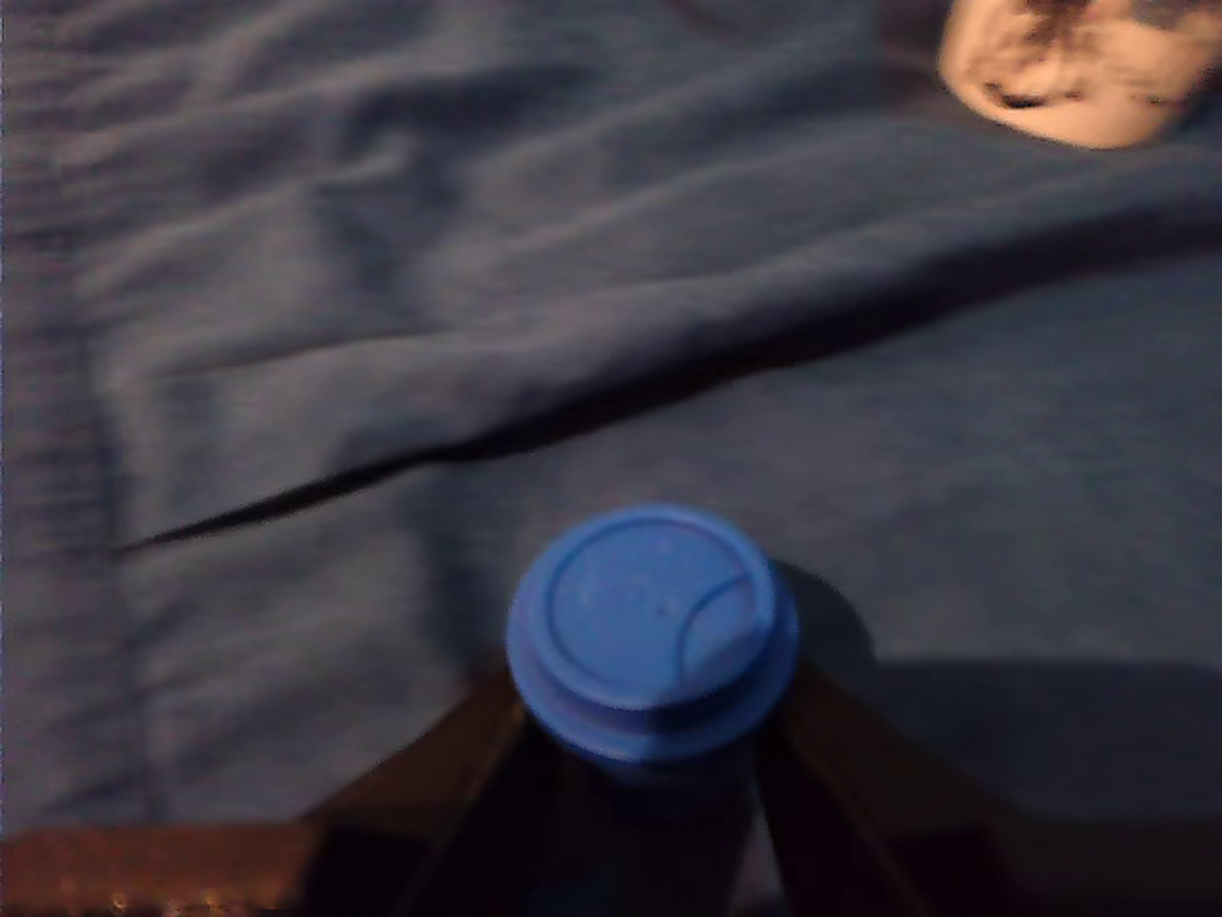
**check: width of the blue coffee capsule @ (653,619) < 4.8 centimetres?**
yes

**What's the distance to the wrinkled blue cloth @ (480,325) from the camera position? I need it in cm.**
I'd estimate 16.7 centimetres.

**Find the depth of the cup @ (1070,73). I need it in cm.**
Approximately 23.4 centimetres.

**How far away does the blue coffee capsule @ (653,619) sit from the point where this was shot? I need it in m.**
Roughly 0.099 metres from the viewpoint.

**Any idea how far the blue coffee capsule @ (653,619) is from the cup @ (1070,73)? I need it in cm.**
About 21.8 centimetres apart.

